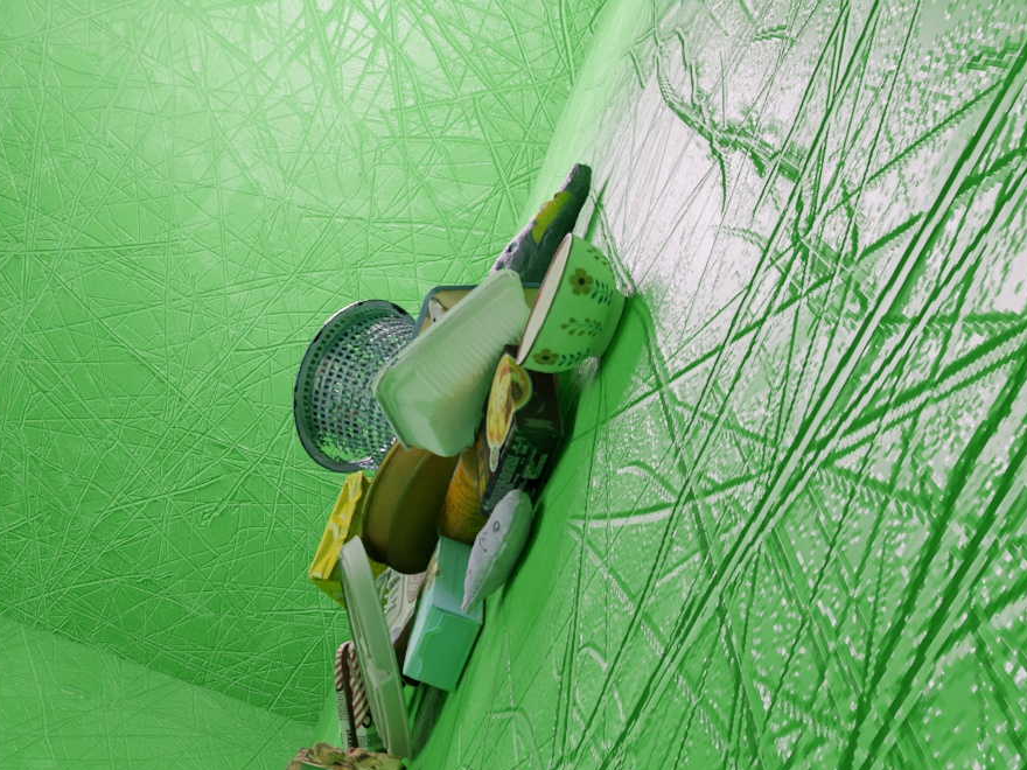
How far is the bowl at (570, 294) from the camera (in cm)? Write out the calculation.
Opposite edges: (589, 242), (537, 371)
True span: about 11.2 cm
Apparent span = sqrt((589 - 537)^2 + (371 - 242)^2) = 139 px
Focal length: about 1070 px
Distance = focal length * true span / apparent span = 1070 * 11.2 / 139 = 86.2 cm
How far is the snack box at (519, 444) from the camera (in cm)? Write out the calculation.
Opposite edges: (520, 366), (487, 515)
True span: about 13.2 cm
Apparent span = sqrt((520 - 487)^2 + (515 - 366)^2) = 153 px
Distance = focal length * true span / apparent span = 1070 * 13.2 / 153 = 92.3 cm
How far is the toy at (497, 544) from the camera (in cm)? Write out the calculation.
Opposite edges: (527, 493), (462, 613)
True span: about 11.2 cm
Apparent span = sqrt((527 - 462)^2 + (613 - 493)^2) = 136 px
Distance = focal length * true span / apparent span = 1070 * 11.2 / 136 = 88.1 cm
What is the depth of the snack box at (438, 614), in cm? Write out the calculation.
Opposite edges: (469, 546), (425, 684)
True span: about 13.8 cm
Apparent span = sqrt((469 - 425)^2 + (684 - 546)^2) = 145 px
Distance = focal length * true span / apparent span = 1070 * 13.8 / 145 = 101.8 cm
